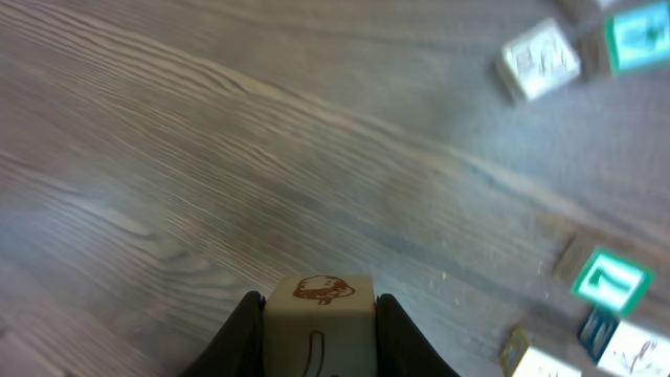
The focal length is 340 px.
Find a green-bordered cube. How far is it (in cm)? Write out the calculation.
Pixel: (612, 282)
Opposite edges: (601, 306), (625, 257)
Apparent size = sqrt((625 - 601)^2 + (306 - 257)^2) = 55 px
True size: about 2.9 cm
Distance = focal length * true size / apparent size = 340 * 2.9 / 55 = 17.9 cm
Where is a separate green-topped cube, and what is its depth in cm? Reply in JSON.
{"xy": [626, 46], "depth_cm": 17.0}
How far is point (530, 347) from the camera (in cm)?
19.9
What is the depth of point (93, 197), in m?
0.33
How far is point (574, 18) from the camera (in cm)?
20.0
